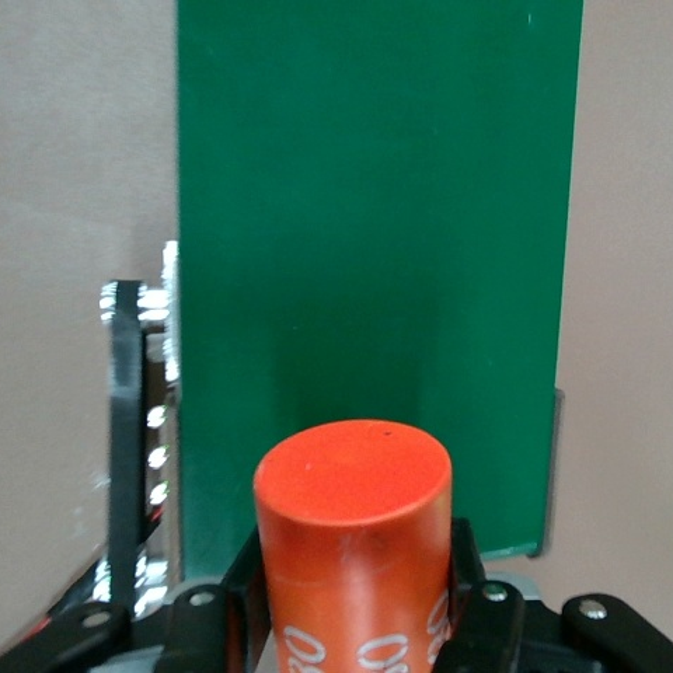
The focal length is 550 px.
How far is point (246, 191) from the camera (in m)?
0.185
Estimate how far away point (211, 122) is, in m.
0.179
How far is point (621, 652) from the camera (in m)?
0.094
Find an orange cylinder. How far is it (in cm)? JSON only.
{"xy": [352, 494], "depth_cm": 11.7}
